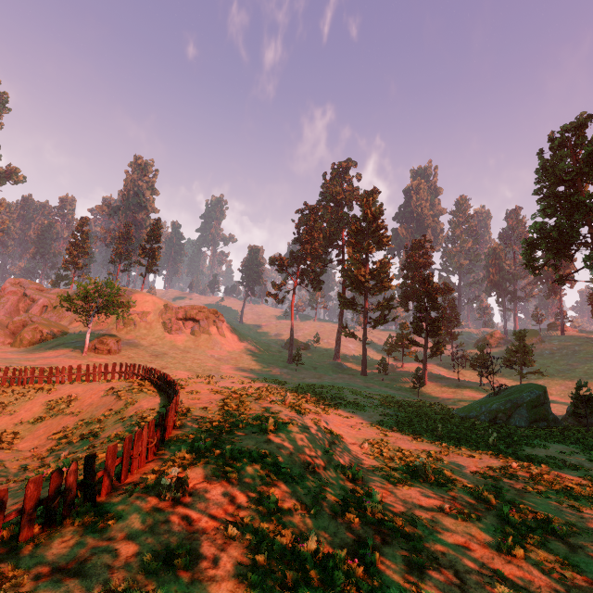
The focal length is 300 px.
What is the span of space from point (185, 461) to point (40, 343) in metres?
48.9

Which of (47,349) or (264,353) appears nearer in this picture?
(47,349)

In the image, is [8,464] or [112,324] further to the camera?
[112,324]

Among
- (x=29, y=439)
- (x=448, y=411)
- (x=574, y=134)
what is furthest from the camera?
(x=574, y=134)

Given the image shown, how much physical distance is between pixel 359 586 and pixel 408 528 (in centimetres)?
278

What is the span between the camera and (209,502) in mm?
7410

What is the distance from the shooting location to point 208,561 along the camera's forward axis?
18.9 feet

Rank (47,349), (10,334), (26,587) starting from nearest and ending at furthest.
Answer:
1. (26,587)
2. (47,349)
3. (10,334)

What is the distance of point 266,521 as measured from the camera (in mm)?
7105

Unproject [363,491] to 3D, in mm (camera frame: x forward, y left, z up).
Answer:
(9531, -2159, -6270)

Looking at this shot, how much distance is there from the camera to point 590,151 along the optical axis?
23828 mm

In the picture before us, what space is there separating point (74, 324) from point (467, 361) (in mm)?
72089

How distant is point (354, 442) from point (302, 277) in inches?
1638

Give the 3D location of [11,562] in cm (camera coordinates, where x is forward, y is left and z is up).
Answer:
(542, 521, -487)

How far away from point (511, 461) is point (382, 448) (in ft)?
19.5

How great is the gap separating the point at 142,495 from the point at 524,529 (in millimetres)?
10302

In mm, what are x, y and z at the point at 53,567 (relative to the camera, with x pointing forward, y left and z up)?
(5492, 4505, -5020)

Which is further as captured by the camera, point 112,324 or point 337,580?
point 112,324

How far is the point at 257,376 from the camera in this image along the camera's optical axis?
39.0m

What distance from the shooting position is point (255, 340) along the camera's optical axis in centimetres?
6506

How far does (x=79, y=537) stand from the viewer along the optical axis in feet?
20.5

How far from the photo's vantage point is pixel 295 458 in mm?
10125

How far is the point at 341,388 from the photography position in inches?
1371
